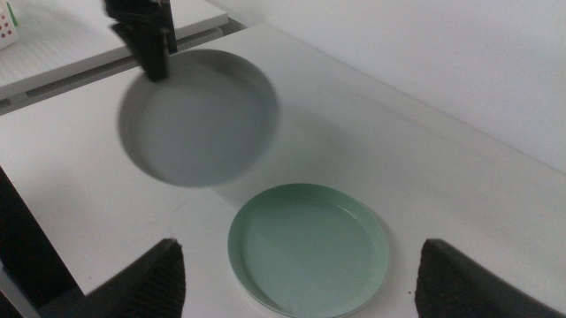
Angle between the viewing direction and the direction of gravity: 48°
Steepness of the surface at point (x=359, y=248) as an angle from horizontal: 1°
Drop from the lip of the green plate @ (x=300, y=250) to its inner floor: 1.3cm
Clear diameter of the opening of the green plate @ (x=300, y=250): 16.7cm
